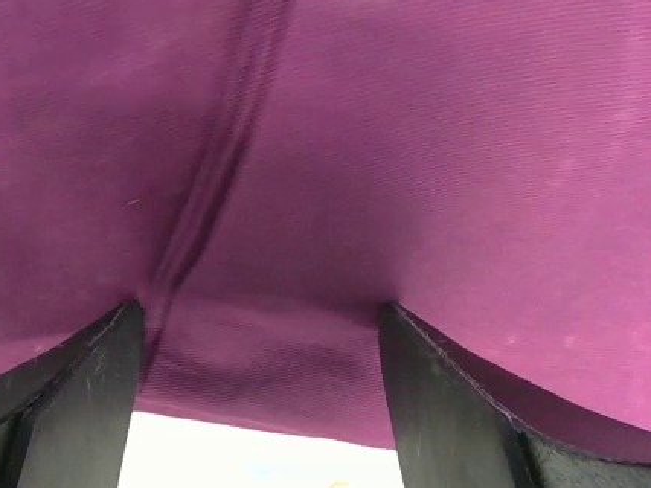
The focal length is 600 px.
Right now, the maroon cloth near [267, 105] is 2 inches from the gripper tips.
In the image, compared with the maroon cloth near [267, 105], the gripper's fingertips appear lower.
